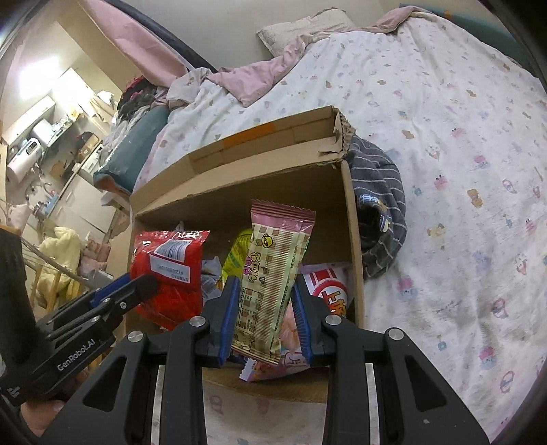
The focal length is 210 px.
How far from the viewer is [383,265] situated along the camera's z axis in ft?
0.633

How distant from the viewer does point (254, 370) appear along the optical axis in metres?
0.152

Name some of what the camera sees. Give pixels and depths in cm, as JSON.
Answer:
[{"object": "yellow-green packet", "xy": [236, 254], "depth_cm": 21.0}]

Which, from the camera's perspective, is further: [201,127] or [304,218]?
[201,127]

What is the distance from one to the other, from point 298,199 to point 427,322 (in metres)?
0.193

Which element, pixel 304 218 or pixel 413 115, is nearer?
pixel 304 218

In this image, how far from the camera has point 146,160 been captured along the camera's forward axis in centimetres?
49.6

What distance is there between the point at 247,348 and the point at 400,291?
173 millimetres

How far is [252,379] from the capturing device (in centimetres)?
14.7

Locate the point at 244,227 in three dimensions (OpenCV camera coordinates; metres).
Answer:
(-0.029, 0.000, 0.293)

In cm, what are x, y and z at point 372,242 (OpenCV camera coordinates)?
(10.7, 1.4, 19.1)

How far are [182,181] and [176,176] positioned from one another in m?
0.017

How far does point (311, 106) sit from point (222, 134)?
0.252 meters

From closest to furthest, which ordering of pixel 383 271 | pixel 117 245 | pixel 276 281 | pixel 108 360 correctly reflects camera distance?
pixel 108 360
pixel 276 281
pixel 383 271
pixel 117 245

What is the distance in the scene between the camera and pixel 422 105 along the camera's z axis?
0.265 meters

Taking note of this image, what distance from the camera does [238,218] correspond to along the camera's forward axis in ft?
0.882

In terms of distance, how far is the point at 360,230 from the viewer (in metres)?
0.208

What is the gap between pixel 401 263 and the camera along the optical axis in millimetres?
199
